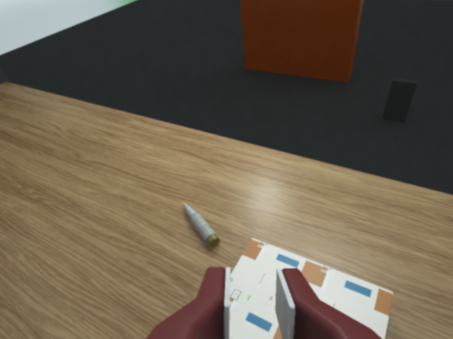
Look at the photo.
shift to point the fingers at the book: right by 0.8 in / down by 4.8 in
required lateral move for the marker: left
forward gap from the jaw tips along the gripper's pointing direction to the book: 6.8 in
pixel 243,177 vs pixel 433,333 gripper proximity: pixel 433,333
pixel 152,265 fingertip range: 12.6 in
